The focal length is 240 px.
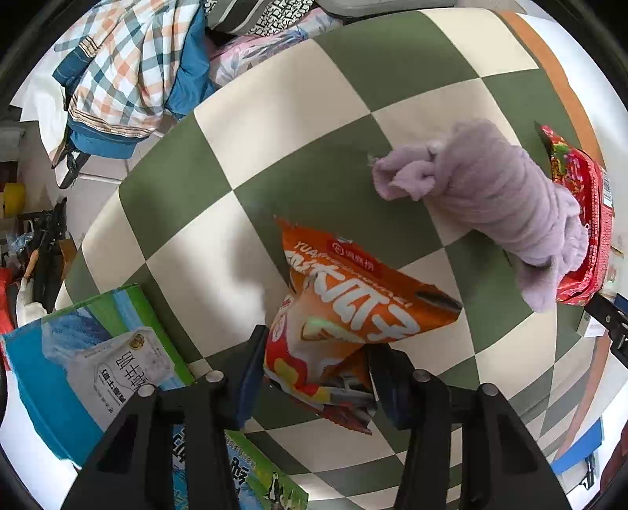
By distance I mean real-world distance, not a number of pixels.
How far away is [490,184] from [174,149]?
150 mm

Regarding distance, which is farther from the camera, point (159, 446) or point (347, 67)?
point (347, 67)

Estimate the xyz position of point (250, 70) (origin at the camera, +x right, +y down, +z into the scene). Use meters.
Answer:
(-0.034, -0.104, 0.092)

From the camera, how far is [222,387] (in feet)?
0.24

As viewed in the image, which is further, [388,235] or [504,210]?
[388,235]

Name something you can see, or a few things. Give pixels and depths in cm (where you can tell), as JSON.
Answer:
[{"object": "red snack packet", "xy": [584, 220]}, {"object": "lilac fleecy cloth", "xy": [494, 196], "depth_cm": 6.4}, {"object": "blue-and-green milk carton box", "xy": [91, 352]}, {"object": "orange snack bag", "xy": [345, 314], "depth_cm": 7.3}]

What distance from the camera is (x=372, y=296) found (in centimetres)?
7.3

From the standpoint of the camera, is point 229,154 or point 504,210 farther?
point 229,154

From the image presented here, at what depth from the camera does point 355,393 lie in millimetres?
87

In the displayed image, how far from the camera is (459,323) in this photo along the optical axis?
111 mm

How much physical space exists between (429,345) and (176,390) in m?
0.12

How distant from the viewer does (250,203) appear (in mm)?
109

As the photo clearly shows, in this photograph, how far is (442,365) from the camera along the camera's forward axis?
0.12 metres

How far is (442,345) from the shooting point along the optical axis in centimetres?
11.5

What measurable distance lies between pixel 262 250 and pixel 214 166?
0.05m

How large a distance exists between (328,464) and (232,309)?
15.4 centimetres

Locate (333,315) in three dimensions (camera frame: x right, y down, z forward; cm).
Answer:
(0.6, 1.5, 7.5)

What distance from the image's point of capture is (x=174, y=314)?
0.13 m
